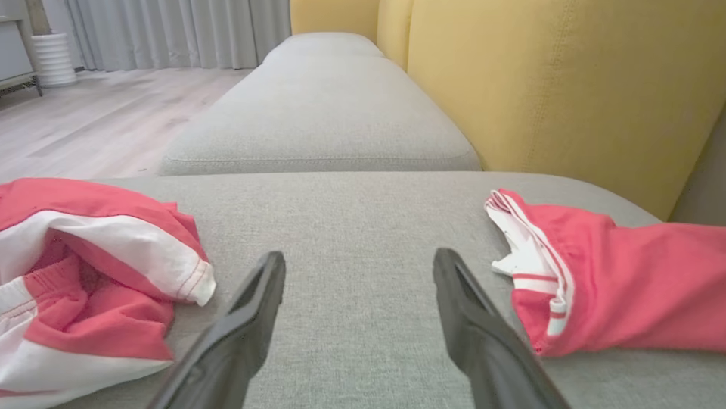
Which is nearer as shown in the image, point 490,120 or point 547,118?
point 547,118

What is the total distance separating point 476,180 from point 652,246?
8.21 inches

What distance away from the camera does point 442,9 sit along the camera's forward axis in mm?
1053

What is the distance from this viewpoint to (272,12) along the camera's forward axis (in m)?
3.396

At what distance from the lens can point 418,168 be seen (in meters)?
0.627

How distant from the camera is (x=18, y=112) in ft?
7.124

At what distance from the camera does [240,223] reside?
1.045ft

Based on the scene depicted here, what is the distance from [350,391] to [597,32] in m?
0.556

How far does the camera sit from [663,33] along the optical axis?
507mm

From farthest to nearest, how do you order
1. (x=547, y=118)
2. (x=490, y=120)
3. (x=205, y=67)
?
1. (x=205, y=67)
2. (x=490, y=120)
3. (x=547, y=118)

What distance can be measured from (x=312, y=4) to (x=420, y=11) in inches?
61.33

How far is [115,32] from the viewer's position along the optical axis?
3346mm

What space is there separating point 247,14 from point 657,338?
3817 mm

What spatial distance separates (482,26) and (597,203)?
0.481m

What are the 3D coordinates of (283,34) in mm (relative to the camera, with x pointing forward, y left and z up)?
(3466, 716, 1530)

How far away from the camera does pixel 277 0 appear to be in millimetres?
3360

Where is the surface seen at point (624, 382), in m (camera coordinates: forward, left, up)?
(0.199, -0.145, -0.098)

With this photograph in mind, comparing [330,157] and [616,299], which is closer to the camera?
[616,299]

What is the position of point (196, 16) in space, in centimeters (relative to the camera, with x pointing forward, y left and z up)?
(336.0, 147.6, 166.0)

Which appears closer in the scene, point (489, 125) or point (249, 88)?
point (489, 125)

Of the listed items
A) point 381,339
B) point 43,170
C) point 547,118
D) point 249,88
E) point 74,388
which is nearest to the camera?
point 74,388

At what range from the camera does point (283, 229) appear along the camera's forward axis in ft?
1.022

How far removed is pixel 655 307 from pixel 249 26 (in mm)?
3803
